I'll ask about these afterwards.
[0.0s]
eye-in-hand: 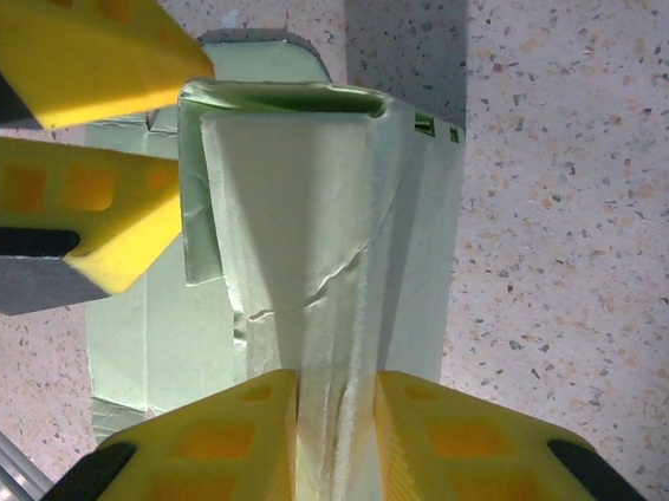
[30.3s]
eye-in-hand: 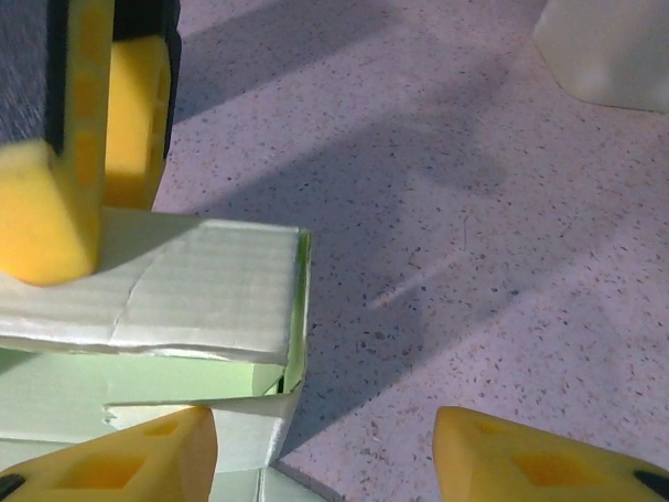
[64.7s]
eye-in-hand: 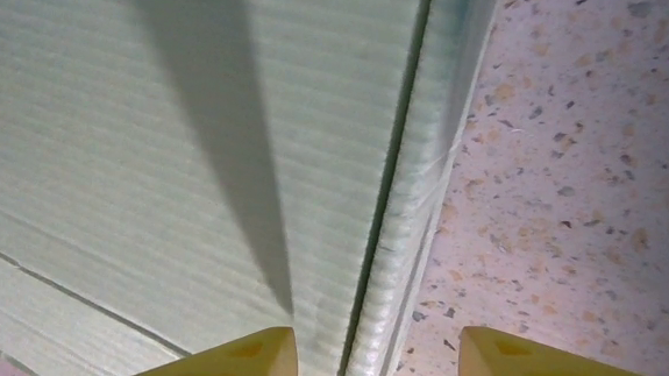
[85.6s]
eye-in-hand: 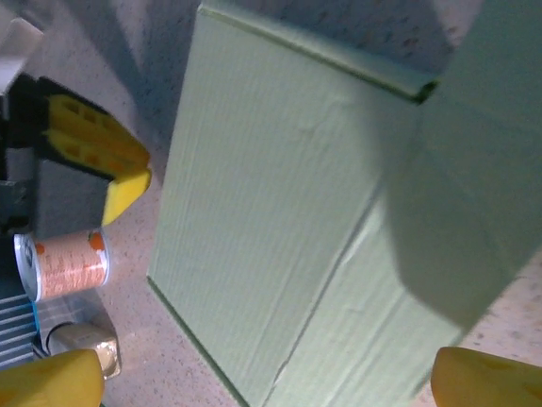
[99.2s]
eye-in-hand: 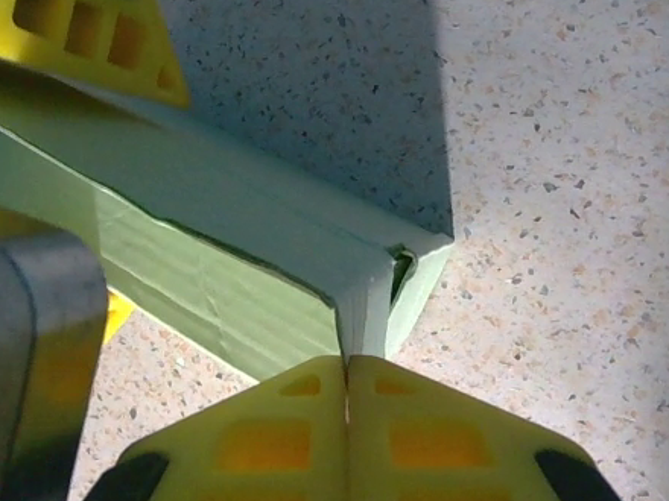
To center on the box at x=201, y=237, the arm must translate left.
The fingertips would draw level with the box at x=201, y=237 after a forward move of 2.2 cm.
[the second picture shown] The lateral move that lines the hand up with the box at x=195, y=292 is 3.0 cm to the left.
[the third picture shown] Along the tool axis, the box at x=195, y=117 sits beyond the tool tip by 2.3 cm.
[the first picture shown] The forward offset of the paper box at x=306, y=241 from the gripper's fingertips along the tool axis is 0.8 cm.
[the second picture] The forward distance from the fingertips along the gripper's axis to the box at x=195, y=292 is 1.9 cm.
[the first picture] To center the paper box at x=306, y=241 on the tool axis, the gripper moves 0.6 cm to the left and 3.1 cm up.
